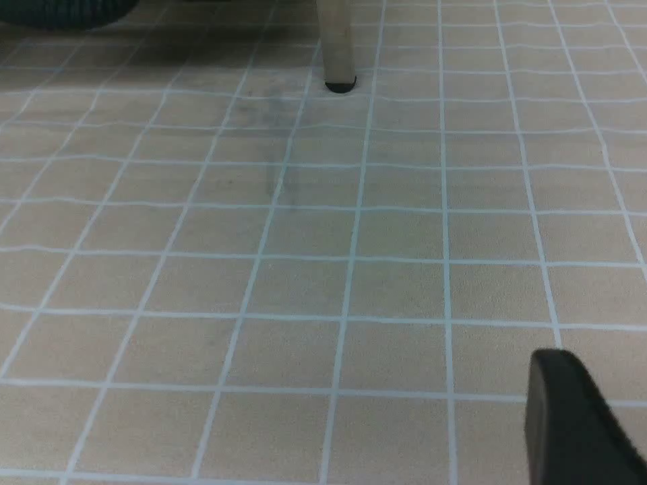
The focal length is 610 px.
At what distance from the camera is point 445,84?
0.448 metres

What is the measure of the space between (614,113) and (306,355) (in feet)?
0.914

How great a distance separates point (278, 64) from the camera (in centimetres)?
48.5

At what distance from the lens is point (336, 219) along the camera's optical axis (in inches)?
13.62

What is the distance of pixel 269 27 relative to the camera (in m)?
0.536

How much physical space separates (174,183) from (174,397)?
0.152 m

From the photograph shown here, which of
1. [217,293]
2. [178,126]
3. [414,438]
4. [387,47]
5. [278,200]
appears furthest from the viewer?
[387,47]

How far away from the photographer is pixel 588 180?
1.166ft

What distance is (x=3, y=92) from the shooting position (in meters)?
0.475

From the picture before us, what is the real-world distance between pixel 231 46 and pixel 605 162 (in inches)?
12.20

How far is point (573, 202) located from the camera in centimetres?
34.2

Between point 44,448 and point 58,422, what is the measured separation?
0.47 inches

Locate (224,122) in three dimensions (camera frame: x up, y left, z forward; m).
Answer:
(0.082, 0.067, 0.426)

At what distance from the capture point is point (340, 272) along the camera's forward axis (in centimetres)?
31.6

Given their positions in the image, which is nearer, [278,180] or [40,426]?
[40,426]

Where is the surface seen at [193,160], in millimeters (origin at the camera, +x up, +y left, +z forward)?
(52, 82, 395)

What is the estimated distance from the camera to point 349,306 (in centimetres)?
29.9

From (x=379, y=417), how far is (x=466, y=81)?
0.288 meters

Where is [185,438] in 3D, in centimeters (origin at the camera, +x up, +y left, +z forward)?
(-8.0, 5.6, 25.4)

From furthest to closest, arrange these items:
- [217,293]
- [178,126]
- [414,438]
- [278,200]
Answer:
[178,126], [278,200], [217,293], [414,438]

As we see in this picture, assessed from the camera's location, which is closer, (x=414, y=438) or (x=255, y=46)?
(x=414, y=438)

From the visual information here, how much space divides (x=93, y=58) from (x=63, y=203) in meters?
0.187

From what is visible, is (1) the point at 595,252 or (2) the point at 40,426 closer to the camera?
(2) the point at 40,426
